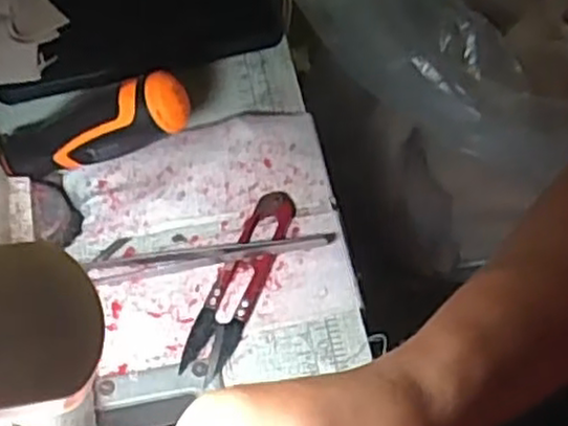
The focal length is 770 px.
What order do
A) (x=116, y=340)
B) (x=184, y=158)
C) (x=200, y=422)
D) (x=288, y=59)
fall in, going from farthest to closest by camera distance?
(x=288, y=59) → (x=184, y=158) → (x=116, y=340) → (x=200, y=422)

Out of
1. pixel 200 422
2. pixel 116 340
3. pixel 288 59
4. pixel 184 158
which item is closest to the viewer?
pixel 200 422

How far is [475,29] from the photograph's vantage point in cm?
40.9

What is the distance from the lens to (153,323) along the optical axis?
365mm

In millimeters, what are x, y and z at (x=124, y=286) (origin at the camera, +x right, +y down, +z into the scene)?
(-79, 37, 375)

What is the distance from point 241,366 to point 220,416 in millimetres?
143

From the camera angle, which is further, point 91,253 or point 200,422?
point 91,253

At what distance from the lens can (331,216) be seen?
0.40m

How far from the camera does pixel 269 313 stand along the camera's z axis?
1.231 feet

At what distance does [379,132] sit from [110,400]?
0.33 metres

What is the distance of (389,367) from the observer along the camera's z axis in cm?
24.7

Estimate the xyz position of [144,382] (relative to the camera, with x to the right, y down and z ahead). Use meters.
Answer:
(-0.067, 0.081, 0.356)

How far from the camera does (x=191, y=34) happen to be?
45.9 centimetres

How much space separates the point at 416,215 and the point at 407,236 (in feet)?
0.06

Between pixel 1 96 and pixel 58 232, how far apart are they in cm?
9.1

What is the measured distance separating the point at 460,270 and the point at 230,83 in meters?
0.26

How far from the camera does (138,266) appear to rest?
38.7cm

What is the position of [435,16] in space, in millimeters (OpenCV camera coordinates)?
(81, -104, 428)

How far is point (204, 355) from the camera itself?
364 mm

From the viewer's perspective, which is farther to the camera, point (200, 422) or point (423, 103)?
point (423, 103)

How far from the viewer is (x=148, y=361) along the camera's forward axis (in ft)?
1.19

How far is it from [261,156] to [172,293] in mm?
89
